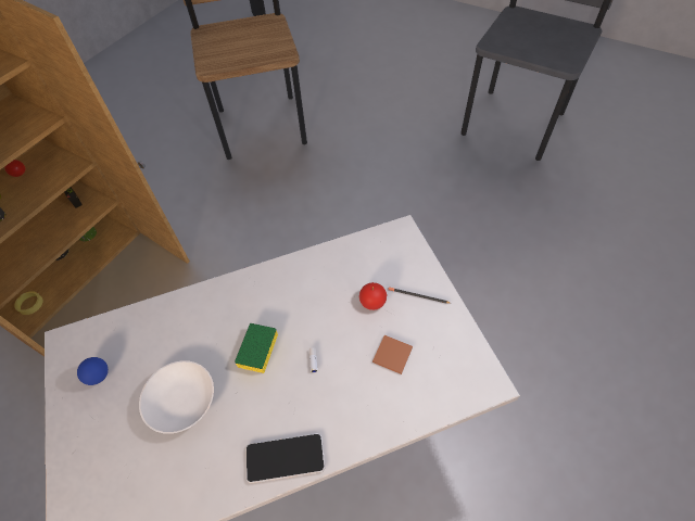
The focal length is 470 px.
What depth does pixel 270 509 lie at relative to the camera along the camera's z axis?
4.700 ft

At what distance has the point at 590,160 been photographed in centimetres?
223.9

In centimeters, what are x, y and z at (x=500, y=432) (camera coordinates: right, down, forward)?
(49.8, 56.2, 154.0)

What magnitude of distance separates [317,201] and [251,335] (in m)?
1.224

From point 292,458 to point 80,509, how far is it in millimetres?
386

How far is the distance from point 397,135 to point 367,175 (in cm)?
32.1

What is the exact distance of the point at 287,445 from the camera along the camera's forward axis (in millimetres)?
891

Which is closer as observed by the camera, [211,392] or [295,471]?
[295,471]

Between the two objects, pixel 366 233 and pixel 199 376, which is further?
pixel 366 233

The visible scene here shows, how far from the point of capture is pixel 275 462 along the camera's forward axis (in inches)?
34.41

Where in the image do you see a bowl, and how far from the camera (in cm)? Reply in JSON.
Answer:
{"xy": [176, 397], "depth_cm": 95.5}

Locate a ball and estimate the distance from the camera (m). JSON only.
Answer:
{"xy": [92, 370], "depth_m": 0.944}

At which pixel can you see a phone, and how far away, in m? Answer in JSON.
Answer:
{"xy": [285, 458], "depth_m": 0.878}

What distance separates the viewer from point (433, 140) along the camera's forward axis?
2.353 meters

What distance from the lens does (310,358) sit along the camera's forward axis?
0.987 metres

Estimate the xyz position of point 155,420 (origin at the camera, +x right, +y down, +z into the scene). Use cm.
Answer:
(-37.4, 31.2, 92.0)

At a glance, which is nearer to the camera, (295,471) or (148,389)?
(295,471)

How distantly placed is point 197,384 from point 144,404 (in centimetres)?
10.3

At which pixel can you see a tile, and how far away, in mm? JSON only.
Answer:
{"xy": [392, 354], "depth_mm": 989}

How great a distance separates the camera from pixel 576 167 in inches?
87.15

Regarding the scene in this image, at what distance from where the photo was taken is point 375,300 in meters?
1.019
